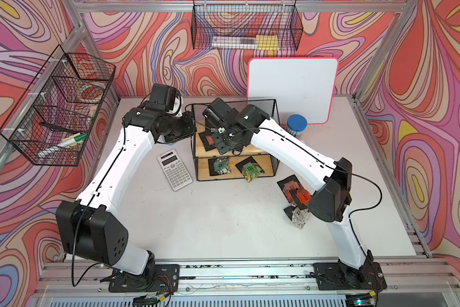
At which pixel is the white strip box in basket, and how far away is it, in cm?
(218, 43), 83.6 cm
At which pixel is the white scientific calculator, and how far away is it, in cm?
(173, 168), 97.1 cm
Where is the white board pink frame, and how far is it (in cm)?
(307, 87), 99.8 cm
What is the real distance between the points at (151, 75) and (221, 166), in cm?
54.6
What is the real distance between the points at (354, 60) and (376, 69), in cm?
10.4
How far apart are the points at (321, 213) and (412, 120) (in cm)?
61.4
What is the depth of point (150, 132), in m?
0.54
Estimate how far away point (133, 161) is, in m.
0.50
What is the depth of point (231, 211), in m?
0.88
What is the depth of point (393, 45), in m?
1.00
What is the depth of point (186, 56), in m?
1.10
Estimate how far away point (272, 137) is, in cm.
54.9
